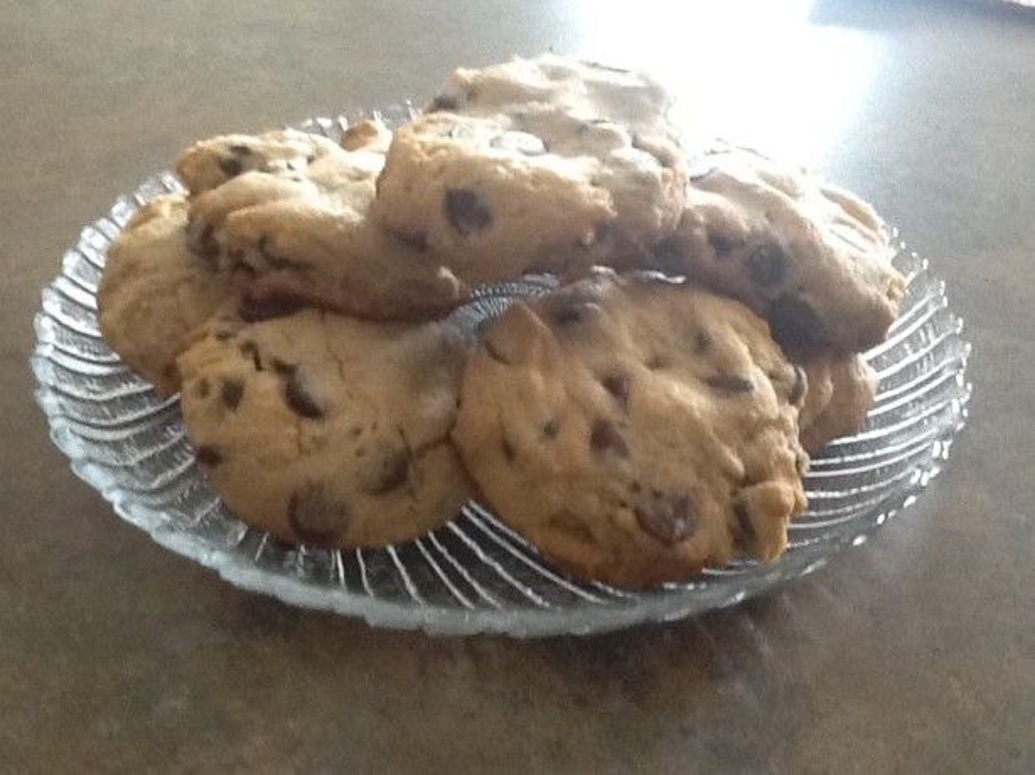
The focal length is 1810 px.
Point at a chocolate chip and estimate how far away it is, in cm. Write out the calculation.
Position in the image: (666, 518)
Endpoints: (632, 511), (695, 523)
Span in pixels = sqrt((695 - 632)^2 + (523 - 511)^2) = 64 px
Actual span ≈ 1.5 cm
Distance = focal length * actual span / span in pixels = 1810 * 1.5 / 64 = 42.4 cm
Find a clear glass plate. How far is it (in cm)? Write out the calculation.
Position in the image: (471, 545)
Endpoints: (53, 437), (916, 491)
Span in pixels = sqrt((916 - 53)^2 + (491 - 437)^2) = 865 px
Actual span ≈ 21.7 cm
Distance = focal length * actual span / span in pixels = 1810 * 21.7 / 865 = 45.4 cm
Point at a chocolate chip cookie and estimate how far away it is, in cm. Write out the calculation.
Position in the image: (636, 430)
Endpoints: (464, 379), (801, 474)
Span in pixels = sqrt((801 - 464)^2 + (474 - 379)^2) = 350 px
Actual span ≈ 8.5 cm
Distance = focal length * actual span / span in pixels = 1810 * 8.5 / 350 = 44.0 cm
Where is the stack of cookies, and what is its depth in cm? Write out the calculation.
Position in the image: (543, 379)
Endpoints: (98, 299), (880, 339)
Span in pixels = sqrt((880 - 98)^2 + (339 - 299)^2) = 783 px
Actual span ≈ 19.6 cm
Distance = focal length * actual span / span in pixels = 1810 * 19.6 / 783 = 45.3 cm
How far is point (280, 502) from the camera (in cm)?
43.9
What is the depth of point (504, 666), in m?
0.448
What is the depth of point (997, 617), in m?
0.469
